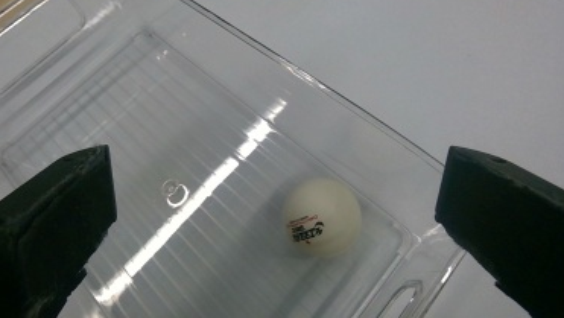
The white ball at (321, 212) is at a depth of 16cm.
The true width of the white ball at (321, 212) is 4cm.
